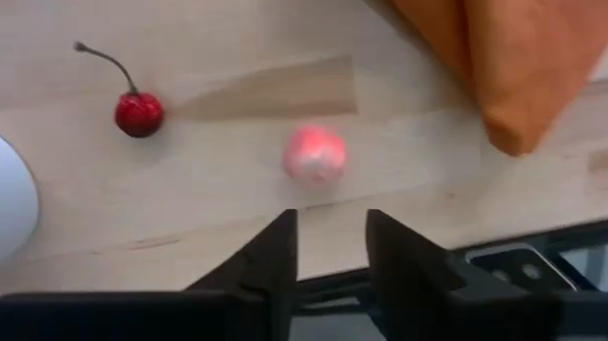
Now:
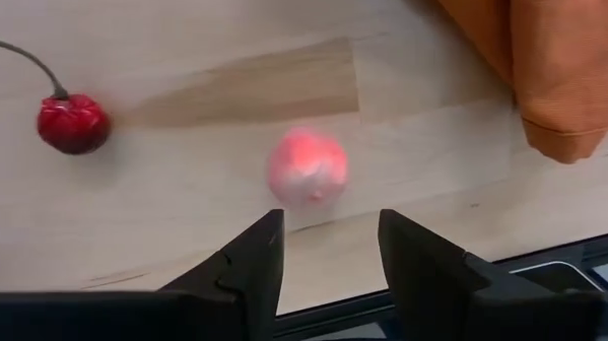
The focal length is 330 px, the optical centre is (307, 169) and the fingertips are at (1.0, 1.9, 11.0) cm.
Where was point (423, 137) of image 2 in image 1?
[408, 136]
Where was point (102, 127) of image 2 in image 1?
[160, 118]
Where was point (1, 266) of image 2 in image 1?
[74, 226]
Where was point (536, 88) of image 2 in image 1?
[490, 97]
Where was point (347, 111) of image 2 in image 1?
[347, 112]
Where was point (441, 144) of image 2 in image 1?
[422, 142]
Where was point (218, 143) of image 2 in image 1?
[246, 134]
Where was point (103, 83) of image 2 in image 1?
[162, 85]
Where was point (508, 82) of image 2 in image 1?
[473, 93]
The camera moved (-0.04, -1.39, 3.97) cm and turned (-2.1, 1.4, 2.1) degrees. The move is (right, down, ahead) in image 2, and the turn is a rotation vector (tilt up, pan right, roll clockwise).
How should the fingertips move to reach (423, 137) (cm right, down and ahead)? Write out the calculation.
In image 1: (408, 136)
Lens distortion: small
Corrected for the turn = (408, 136) rotated by (2.1, -1.4, -2.1) degrees = (398, 120)
Disparity in x = 398 - 423 = -25 px
Pixels from centre = 398 - 307 = 91 px
Depth = (focal length · move right - pixels from centre · move ahead) / disparity = (330 · (-0.04) - 91 · 3.97) / (-25) = (-13.2 - 361.27) / (-25) = -374.47 / (-25) = 15.0 cm
Right of the camera = (x - centre x) · depth / focal length = (423 - 307) · 15.0 / 330 = 5.3 cm
Down from the camera = (y - centre y) · depth / focal length = (137 - 169) · 15.0 / 330 = -1.5 cm
Offset = (right, down, depth) - fingertips = (5.3, -1.5, 15.0) - (1.0, 1.9, 11.0) = (4.3, -3.4, 4.0) cm
Between the fingers? no
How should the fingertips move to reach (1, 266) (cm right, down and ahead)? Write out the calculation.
In image 1: (74, 226)
Lens distortion: small
Corrected for the turn = (74, 226) rotated by (2.1, -1.4, -2.1) degrees = (65, 223)
Disparity in x = 65 - 1 = 64 px
Pixels from centre = 65 - 307 = -242 px
Depth = (focal length · move right - pixels from centre · move ahead) / disparity = (330 · (-0.04) - (-242) · 3.97) / 64 = (-13.2 - (-960.74)) / 64 = 947.54 / 64 = 14.8 cm
Right of the camera ≈ -13.9 cm
Down from the camera ≈ 4.4 cm
Offset = (right, down, depth) - fingertips = (-13.9, 4.4, 14.8) - (1.0, 1.9, 11.0) = (-14.9, 2.5, 3.8) cm
Between the fingers? no
